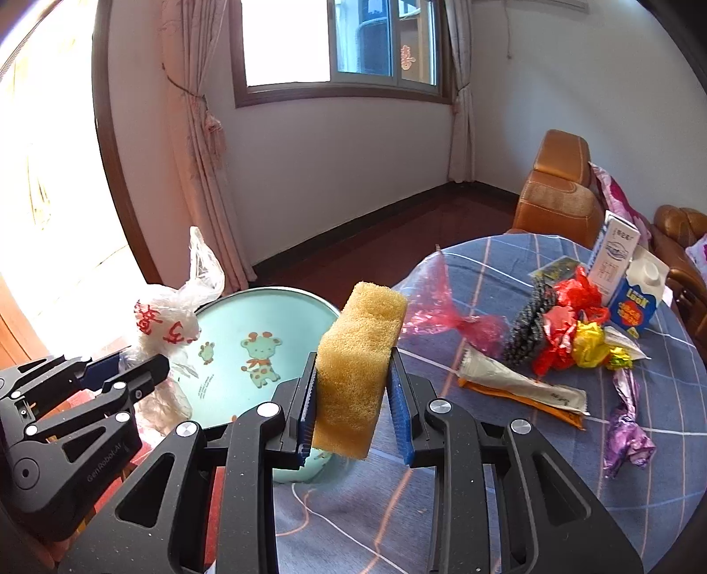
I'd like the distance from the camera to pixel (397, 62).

About 1.36 metres.

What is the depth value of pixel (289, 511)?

About 0.21 metres.

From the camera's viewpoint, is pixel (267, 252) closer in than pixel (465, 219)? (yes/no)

Yes.

